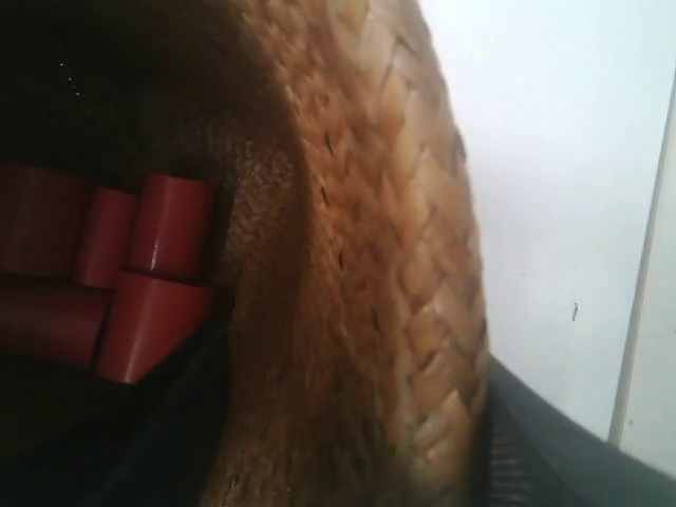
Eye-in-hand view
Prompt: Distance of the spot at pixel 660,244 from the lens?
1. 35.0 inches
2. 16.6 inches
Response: 2

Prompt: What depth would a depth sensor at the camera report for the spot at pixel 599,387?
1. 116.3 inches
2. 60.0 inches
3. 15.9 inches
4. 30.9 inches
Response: 3

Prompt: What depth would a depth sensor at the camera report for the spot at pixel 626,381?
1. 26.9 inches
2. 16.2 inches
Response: 2

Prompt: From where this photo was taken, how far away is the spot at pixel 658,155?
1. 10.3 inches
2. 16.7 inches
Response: 2

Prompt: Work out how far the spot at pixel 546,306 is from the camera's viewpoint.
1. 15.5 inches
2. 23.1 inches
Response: 1

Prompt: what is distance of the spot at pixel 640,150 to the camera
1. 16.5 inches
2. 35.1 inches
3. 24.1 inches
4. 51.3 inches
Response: 1

